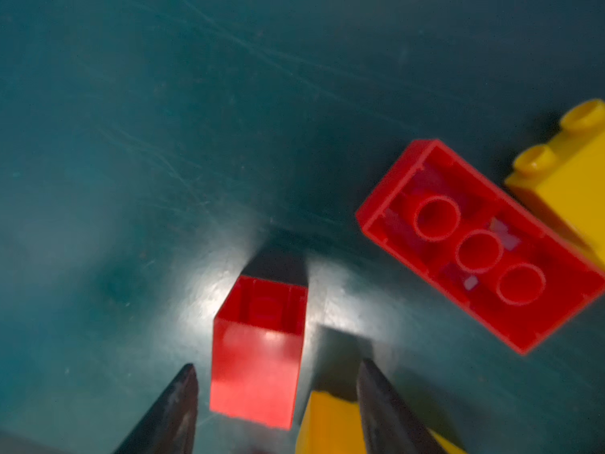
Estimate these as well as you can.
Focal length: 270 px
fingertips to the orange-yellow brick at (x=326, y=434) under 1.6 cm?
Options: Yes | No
No
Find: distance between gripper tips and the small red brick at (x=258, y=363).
0.6 cm
